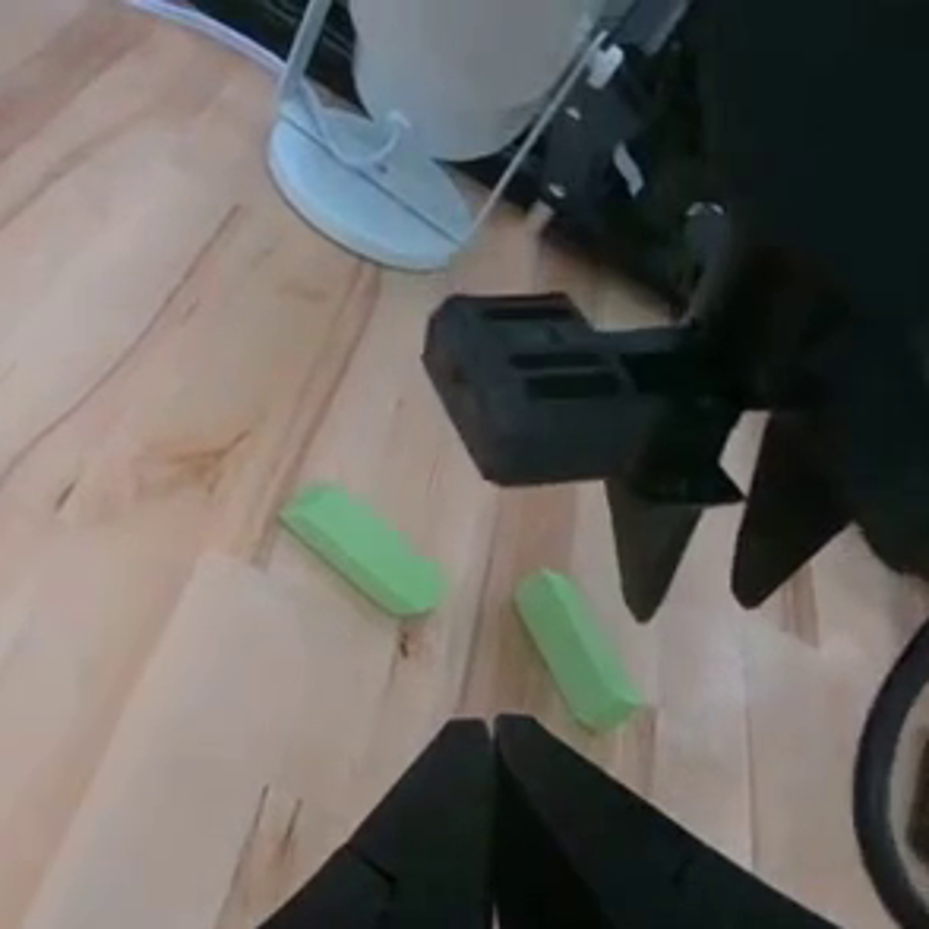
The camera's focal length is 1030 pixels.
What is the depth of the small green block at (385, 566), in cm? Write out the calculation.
Real size ≈ 6.0 cm
Edge pixels: (299, 495), (433, 605)
Size in the image = √((433 - 299)² + (605 - 495)²) = 173 px
Depth = focal length × real size / size in the image = 1030 × 6.0 / 173 = 35.7 cm
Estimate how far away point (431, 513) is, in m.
0.388
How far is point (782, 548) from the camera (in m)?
0.304
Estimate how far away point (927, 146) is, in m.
0.140
